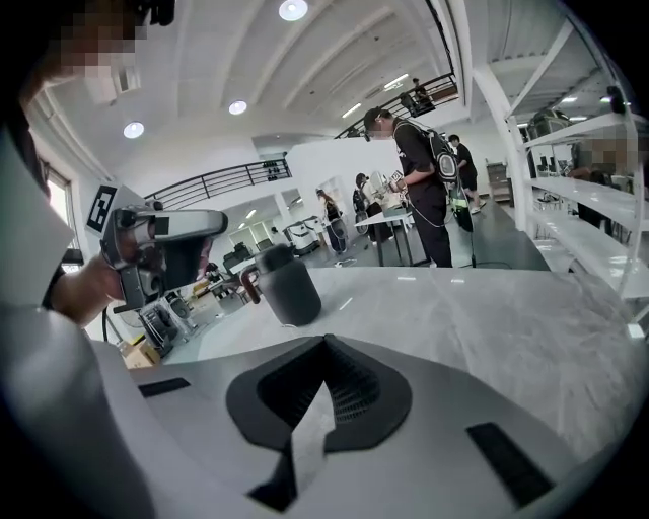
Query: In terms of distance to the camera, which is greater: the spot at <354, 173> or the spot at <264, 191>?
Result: The spot at <264, 191>.
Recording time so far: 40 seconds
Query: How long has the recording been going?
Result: The recording has been going for 40 seconds.
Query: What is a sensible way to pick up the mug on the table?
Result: Grip it by its handle or firmly around the body, and keep it upright in case there is something inside.
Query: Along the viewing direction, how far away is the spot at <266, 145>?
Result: 5.33 m.
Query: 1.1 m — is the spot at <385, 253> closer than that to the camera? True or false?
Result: False.
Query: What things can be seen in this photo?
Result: In view are a dark mug on a pale table, several people, a hand-held device, white shelves, ceiling lights and a balcony railing.
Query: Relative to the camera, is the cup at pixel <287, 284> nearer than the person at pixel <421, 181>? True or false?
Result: True.
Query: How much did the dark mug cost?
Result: I can't tell what the mug cost from a photo.
